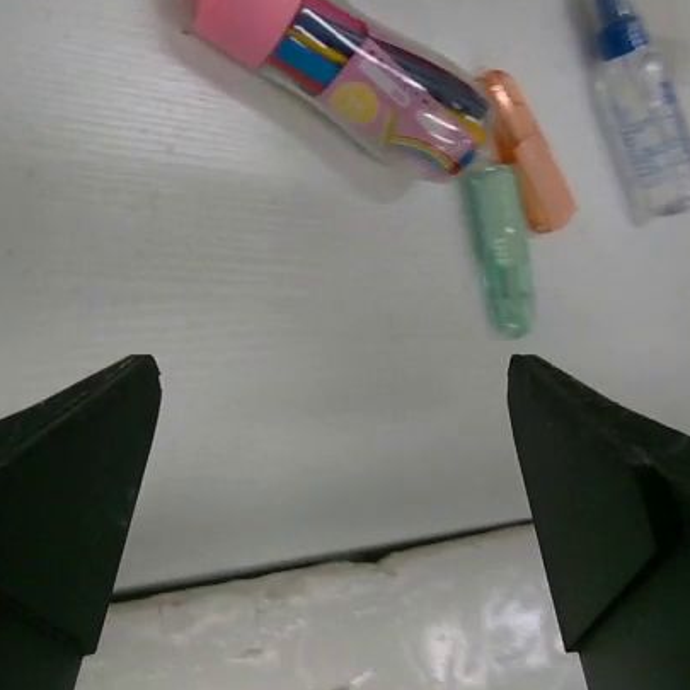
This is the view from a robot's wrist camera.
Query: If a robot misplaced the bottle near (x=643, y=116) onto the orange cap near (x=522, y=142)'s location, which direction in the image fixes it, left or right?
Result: Right
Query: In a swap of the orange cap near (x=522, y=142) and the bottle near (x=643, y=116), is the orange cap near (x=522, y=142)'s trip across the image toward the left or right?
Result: Right
